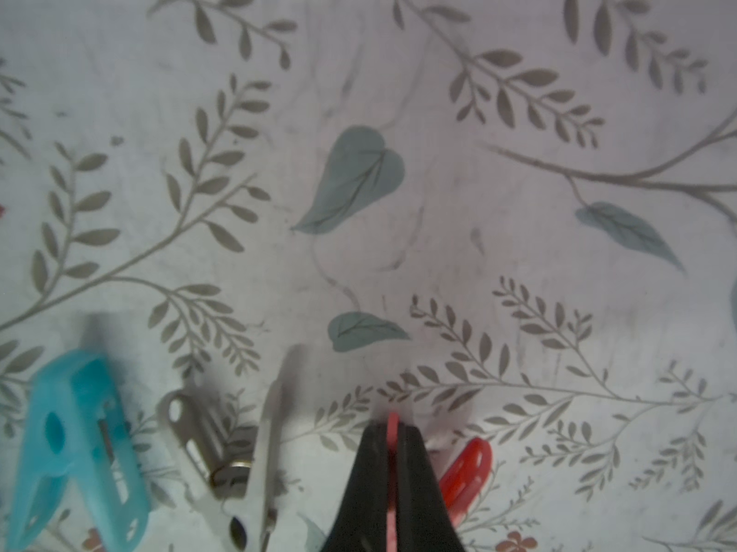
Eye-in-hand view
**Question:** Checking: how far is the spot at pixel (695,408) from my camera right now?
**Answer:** Maybe 0.101m.

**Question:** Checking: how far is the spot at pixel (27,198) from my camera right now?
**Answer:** Maybe 0.082m.

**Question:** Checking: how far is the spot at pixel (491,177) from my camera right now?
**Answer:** Maybe 0.082m.

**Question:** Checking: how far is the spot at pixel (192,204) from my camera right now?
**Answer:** Maybe 0.083m.

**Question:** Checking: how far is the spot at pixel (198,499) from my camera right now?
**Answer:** Maybe 0.090m.

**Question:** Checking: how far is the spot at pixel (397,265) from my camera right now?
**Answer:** Maybe 0.087m.

